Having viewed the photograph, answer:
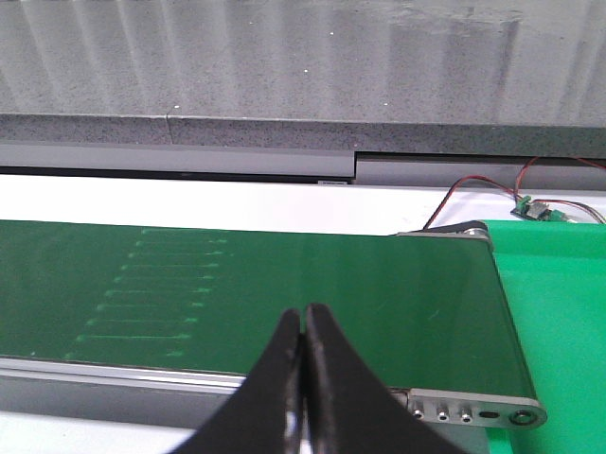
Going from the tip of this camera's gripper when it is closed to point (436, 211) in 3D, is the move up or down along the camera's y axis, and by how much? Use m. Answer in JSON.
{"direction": "up", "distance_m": 0.037}

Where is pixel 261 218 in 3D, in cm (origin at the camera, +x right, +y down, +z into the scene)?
(-4.5, 0.3, 55.4)

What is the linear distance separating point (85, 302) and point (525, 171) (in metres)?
0.493

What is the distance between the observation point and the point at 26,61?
0.739 meters

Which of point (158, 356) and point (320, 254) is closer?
point (158, 356)

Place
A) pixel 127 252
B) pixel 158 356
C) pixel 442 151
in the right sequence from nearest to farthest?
1. pixel 158 356
2. pixel 127 252
3. pixel 442 151

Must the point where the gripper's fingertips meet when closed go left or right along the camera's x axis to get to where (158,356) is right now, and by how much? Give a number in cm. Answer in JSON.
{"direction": "left", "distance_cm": 10.0}

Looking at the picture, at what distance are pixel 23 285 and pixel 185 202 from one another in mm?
233

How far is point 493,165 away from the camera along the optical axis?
57.1cm

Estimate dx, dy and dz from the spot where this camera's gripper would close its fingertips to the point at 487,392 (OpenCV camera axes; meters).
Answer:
(0.112, 0.076, 0.172)

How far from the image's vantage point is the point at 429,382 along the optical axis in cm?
29.6

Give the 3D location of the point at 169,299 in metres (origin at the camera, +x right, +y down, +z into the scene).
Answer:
(-0.101, 0.065, 0.363)

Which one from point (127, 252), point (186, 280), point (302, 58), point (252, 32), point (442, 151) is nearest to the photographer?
point (186, 280)

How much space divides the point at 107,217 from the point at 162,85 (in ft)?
0.658

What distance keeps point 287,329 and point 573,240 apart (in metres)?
0.461

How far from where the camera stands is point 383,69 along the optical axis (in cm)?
66.6

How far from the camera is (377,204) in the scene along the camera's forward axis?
22.35 inches

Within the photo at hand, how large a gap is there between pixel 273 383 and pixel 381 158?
0.532 m

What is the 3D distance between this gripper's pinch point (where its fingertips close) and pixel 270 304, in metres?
0.243

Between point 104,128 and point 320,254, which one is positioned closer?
point 320,254

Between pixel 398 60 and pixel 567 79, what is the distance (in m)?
0.225

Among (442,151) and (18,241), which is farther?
(442,151)

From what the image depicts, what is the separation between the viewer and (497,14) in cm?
85.8

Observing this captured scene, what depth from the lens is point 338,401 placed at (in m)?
0.073

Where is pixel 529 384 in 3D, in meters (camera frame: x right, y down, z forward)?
(0.143, 0.105, 0.293)

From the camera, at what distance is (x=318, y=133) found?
0.552 meters

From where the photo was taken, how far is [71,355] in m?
0.325
